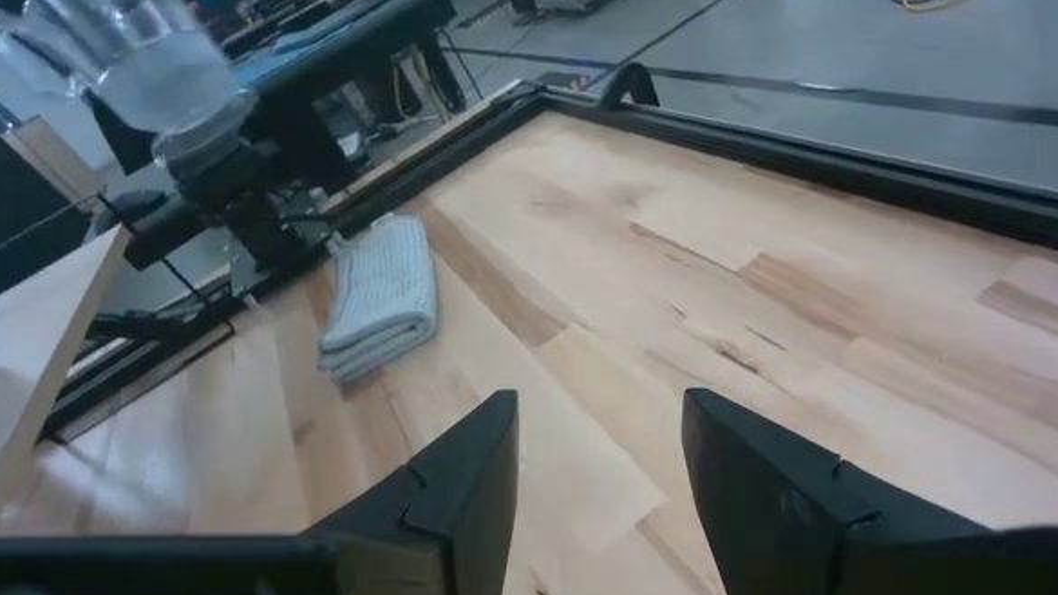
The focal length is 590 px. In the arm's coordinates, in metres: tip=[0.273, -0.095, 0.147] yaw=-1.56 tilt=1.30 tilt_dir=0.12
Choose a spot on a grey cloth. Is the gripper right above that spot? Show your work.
Grey cloth: at (380, 297)
Where the gripper would land: below the picture
Gap right in the picture ≈ -0.218 m
Gap up in the picture ≈ 0.330 m
Picture right, in the arm's axes = (cos(yaw), sin(yaw)) = (cos(-1.56), sin(-1.56)) = (0.011, -1.000)
Picture up, in the arm's axes = (-sin(yaw), cos(yaw)) = (1.000, 0.011)
Move = gap right × picture right + gap up × picture up = -0.218 × (0.011, -1.000) + 0.330 × (1.000, 0.011) = (0.328, 0.222) m
Target = tip + move = (0.273, -0.095) + (0.328, 0.222) = (0.601, 0.127) m
Length of the move = √(0.328² + 0.222²) = 0.396 m
Lined up (within 0.02 m)? 0.396 ≥ 0.02, so no
